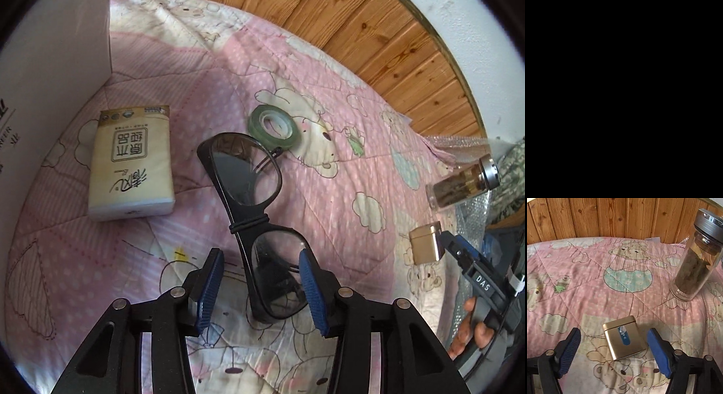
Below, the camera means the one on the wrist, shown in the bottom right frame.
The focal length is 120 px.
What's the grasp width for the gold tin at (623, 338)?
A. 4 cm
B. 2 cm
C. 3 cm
A. 4 cm
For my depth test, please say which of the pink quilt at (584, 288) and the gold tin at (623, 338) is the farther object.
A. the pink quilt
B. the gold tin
A. the pink quilt
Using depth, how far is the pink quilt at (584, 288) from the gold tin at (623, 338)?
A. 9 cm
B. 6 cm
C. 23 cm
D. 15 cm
D. 15 cm
